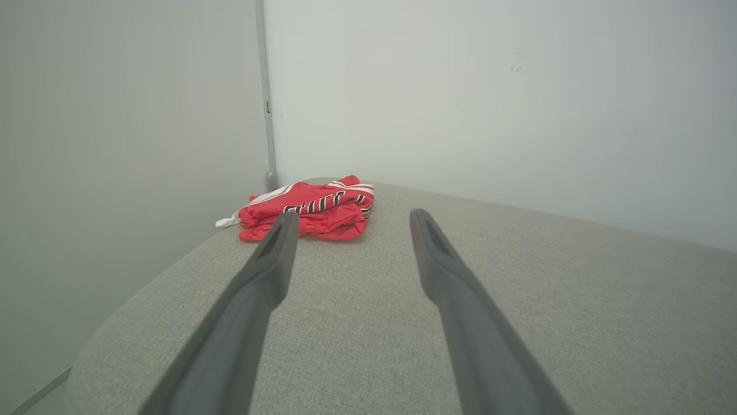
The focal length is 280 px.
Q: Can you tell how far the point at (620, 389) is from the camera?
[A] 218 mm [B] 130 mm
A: [A] 218 mm
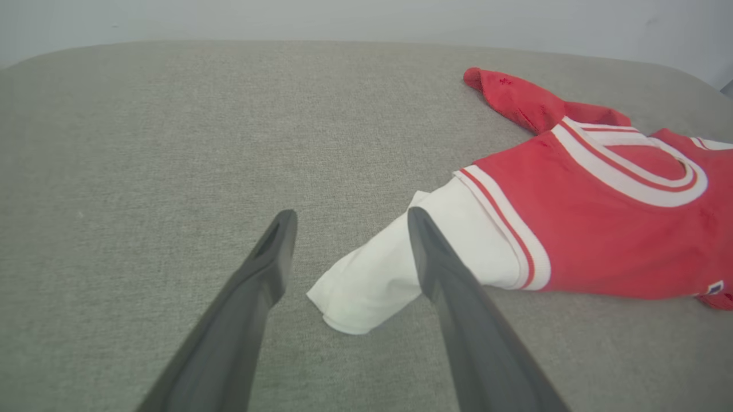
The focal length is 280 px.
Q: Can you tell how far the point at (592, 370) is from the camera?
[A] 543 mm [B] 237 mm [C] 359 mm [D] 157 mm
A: [D] 157 mm
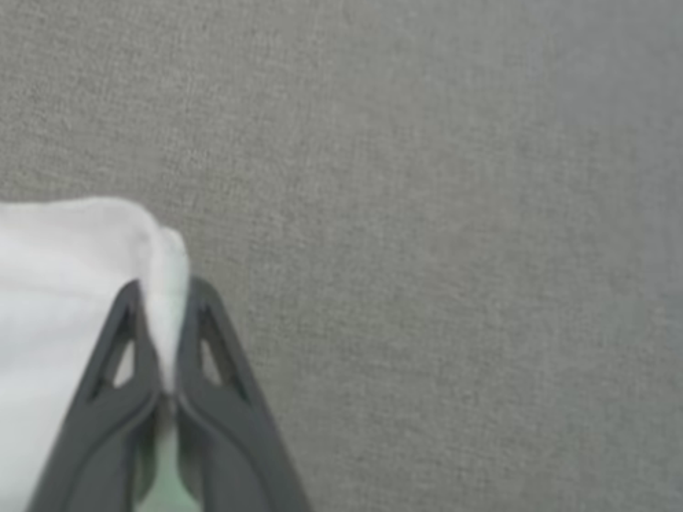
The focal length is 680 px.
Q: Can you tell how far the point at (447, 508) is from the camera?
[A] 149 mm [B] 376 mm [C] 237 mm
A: [C] 237 mm
